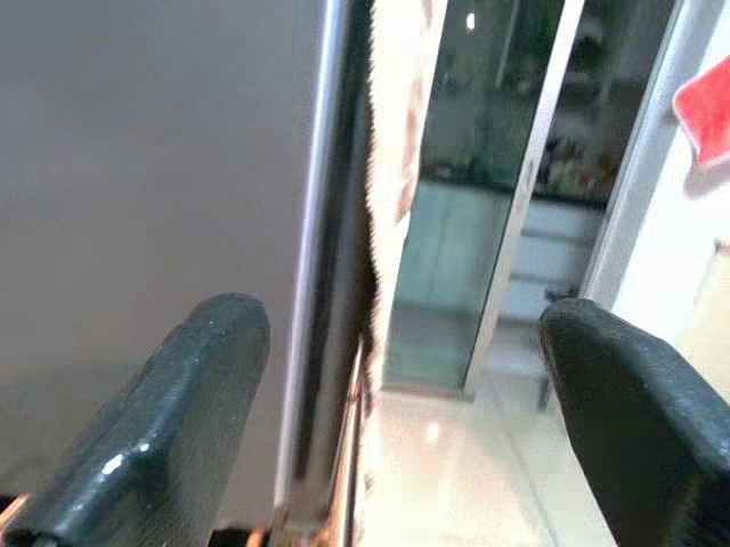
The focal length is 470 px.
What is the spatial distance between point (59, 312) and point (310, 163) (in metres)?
0.183

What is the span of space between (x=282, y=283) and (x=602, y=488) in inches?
8.74

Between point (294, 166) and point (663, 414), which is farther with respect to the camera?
point (294, 166)

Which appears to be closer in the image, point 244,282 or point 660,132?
point 244,282

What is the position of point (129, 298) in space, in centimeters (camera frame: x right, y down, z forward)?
(-14.5, 1.4, 28.1)

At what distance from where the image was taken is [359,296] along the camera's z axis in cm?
27.7

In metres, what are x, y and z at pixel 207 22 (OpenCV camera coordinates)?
(-0.077, -0.122, 0.221)

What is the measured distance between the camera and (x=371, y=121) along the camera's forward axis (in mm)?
232

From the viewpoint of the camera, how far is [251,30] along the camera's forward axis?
0.222 meters

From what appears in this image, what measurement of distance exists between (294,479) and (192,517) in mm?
300

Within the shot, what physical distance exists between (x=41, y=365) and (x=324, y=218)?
0.690 feet

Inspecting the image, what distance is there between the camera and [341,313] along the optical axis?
0.283 meters

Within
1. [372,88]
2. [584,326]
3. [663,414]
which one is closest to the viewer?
[663,414]

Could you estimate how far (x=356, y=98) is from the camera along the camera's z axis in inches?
9.23

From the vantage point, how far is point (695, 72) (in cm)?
115.1

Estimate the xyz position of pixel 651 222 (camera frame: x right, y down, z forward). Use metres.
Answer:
(0.764, -0.143, 1.243)

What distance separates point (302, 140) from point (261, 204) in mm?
42

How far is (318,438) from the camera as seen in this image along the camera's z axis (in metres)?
0.326

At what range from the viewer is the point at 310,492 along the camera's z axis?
0.347 meters

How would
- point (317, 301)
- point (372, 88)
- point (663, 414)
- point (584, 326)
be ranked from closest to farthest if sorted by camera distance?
1. point (663, 414)
2. point (584, 326)
3. point (372, 88)
4. point (317, 301)

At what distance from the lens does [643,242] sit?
126.1cm

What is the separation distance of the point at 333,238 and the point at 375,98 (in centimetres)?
8.1
